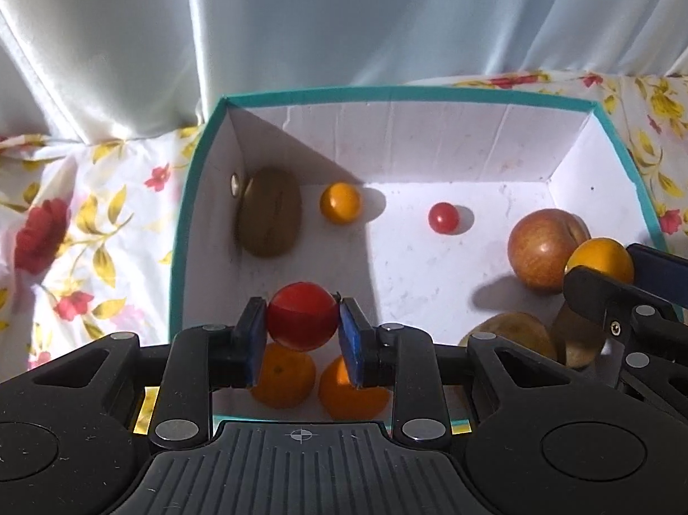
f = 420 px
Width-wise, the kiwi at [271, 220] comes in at 5 centimeters.
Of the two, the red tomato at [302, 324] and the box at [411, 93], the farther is the box.
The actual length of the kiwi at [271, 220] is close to 7 centimeters.
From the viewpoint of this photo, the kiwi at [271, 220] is 30 centimeters away.
